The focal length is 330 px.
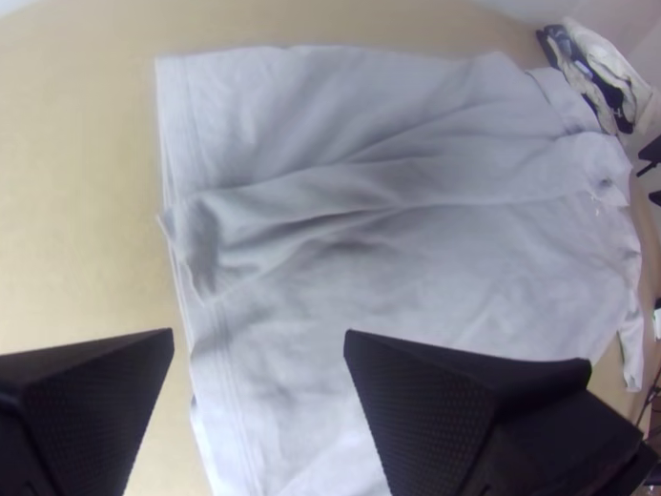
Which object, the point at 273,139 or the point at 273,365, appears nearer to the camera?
the point at 273,365

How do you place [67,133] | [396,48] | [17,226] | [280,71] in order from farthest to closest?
[396,48] > [280,71] > [67,133] > [17,226]

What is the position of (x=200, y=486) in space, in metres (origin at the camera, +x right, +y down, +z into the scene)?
(-0.055, 0.116, 0.119)

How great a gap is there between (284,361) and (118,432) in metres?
0.097

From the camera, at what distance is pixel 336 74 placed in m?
0.231

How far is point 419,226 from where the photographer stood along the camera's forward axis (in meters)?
0.205

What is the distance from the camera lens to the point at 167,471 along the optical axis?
0.380 feet

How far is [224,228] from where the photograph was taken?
0.164 metres

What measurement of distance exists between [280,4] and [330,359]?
1.007ft

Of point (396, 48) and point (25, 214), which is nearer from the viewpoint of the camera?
point (25, 214)

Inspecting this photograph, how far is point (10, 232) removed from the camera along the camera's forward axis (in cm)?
12.0

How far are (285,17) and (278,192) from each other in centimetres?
18.8

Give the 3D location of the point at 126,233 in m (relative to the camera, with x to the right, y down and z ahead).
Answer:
(-0.104, -0.008, 0.146)

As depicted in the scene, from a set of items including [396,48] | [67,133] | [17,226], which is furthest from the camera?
[396,48]

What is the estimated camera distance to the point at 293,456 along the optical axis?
0.454 feet

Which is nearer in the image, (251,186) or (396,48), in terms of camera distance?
(251,186)

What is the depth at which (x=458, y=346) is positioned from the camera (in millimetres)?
187

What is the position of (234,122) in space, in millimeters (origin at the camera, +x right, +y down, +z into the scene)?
(-57, -79, 188)

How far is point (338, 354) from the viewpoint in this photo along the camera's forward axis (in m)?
0.162

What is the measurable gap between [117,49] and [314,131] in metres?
0.171

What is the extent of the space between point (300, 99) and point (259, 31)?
8.8 centimetres

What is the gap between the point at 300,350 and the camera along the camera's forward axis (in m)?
0.157

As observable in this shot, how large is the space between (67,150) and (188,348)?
14.4 cm
